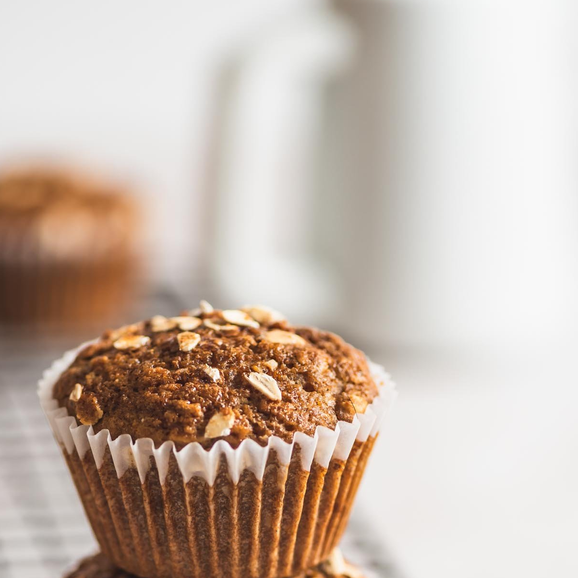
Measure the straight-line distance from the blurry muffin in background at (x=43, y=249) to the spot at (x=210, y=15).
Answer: Measured in 3D, the distance from the blurry muffin in background at (x=43, y=249) to the spot at (x=210, y=15) is 9.3 in.
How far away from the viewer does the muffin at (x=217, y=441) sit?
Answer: Seen from the camera, the muffin at (x=217, y=441) lies at a depth of 15.9 in.
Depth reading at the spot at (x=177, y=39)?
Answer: Along the camera's viewing axis, the spot at (x=177, y=39) is 36.2 in out.
